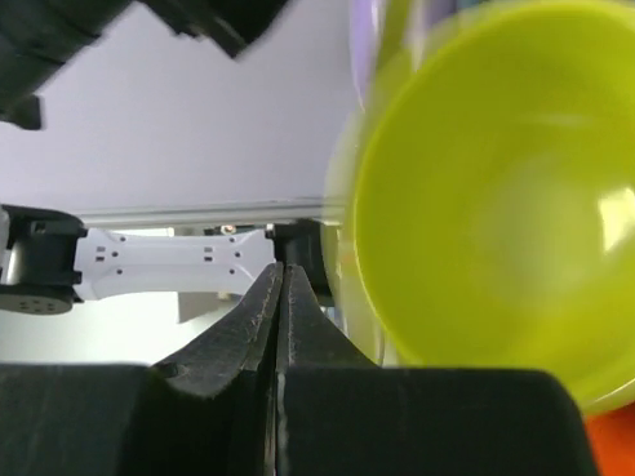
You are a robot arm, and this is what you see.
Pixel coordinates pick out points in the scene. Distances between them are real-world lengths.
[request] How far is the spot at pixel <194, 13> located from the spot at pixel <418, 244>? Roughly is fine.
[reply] About 0.14 meters
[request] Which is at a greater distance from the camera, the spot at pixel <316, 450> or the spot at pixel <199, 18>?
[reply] The spot at pixel <199, 18>
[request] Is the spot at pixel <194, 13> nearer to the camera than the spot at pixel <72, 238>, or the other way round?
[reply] The spot at pixel <194, 13>
